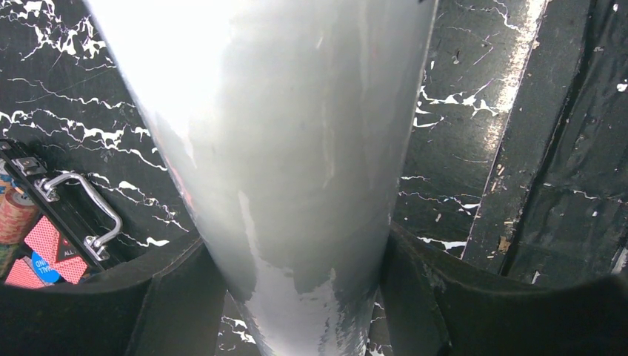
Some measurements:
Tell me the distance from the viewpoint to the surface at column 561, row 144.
about 23.7 centimeters

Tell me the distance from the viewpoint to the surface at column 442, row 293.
about 7.3 centimeters

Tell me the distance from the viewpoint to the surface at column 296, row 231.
about 7.5 centimeters

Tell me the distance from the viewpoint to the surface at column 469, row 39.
about 24.0 centimeters

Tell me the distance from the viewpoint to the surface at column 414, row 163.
about 26.8 centimeters

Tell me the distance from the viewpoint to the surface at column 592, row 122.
about 22.8 centimeters

